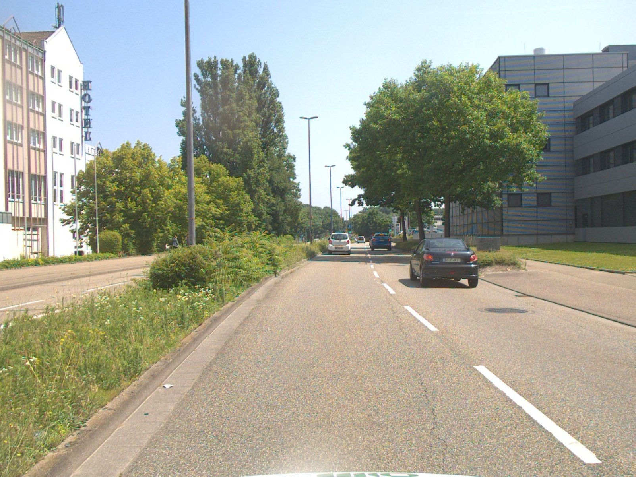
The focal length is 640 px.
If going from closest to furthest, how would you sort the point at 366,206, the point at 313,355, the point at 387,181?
the point at 313,355
the point at 387,181
the point at 366,206

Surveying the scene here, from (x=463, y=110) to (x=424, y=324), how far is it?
25.6 m

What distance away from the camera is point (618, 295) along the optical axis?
14962 mm

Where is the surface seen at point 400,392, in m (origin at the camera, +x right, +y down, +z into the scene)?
(0.81, 1.44, 6.28)

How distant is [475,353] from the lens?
27.4ft

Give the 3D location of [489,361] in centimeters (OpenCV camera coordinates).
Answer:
(209, 143, 779)

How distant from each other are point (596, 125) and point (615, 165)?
14.4 ft

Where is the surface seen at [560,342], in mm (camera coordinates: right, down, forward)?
(3451, 1415, 9050)

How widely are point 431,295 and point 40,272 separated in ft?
69.0

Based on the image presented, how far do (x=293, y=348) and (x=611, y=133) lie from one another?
1679 inches

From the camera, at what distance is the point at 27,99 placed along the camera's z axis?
2044 inches

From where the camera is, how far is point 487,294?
54.3 feet

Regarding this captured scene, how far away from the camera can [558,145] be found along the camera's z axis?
177 ft

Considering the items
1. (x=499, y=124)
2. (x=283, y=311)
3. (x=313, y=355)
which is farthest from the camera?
(x=499, y=124)

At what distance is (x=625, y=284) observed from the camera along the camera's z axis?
1735 cm

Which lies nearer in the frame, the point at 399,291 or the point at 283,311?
the point at 283,311

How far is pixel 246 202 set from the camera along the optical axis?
262 ft

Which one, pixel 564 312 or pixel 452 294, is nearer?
pixel 564 312

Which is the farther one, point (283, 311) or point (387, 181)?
point (387, 181)

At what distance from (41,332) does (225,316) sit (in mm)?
4371

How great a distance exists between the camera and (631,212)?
42594 millimetres

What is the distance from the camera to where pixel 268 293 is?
16636 mm

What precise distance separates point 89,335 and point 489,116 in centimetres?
3163
